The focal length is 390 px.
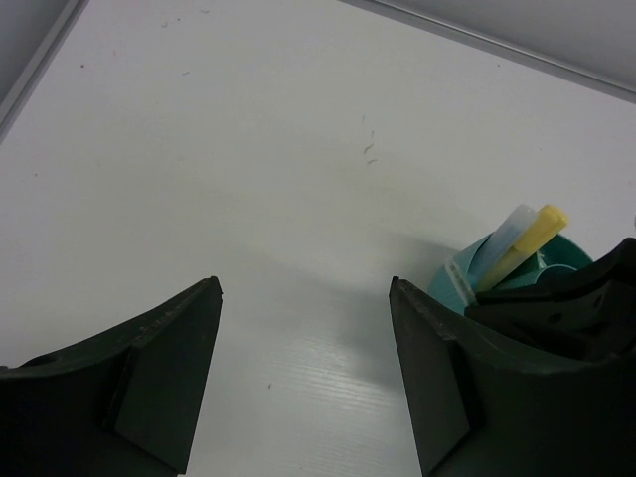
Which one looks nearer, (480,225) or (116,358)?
(116,358)

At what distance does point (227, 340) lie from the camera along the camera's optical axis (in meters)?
0.35

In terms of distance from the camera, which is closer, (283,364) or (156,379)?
(156,379)

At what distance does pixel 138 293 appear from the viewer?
34.7 cm

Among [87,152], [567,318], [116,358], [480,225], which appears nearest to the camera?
[116,358]

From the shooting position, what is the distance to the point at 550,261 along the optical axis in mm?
358

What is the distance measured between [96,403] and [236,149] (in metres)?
0.37

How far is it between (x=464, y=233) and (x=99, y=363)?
0.42m

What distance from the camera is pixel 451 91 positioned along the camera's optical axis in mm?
508

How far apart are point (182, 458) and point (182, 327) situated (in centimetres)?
3.7

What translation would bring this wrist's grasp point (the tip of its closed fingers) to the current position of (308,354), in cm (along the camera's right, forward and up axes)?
(-0.5, 20.9, -8.8)

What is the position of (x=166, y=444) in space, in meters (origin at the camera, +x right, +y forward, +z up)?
(-0.039, 0.098, -0.052)

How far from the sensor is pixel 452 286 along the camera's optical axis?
0.33 metres

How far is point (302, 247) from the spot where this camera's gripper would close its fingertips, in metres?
0.24

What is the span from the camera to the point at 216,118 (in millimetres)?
424

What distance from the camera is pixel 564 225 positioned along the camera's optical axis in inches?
12.25

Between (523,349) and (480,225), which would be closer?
(523,349)

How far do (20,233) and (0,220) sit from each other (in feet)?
0.07

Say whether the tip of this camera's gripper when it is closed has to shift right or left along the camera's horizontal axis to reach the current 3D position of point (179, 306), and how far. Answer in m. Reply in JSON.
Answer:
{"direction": "left", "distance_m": 0.034}

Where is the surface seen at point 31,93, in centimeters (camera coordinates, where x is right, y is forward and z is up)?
(-29.5, 39.2, 14.8)

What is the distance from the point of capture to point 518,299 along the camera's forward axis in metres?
0.26

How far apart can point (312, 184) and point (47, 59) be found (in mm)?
311

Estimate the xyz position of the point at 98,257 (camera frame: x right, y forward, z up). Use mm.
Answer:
(-202, 351, -17)

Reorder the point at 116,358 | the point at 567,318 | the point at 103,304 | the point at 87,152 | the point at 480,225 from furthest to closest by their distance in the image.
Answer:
1. the point at 480,225
2. the point at 87,152
3. the point at 103,304
4. the point at 567,318
5. the point at 116,358

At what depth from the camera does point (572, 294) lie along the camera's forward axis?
22.9 cm

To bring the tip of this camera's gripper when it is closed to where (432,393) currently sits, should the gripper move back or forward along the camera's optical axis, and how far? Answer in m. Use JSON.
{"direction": "back", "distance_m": 0.052}

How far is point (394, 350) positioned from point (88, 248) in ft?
0.98
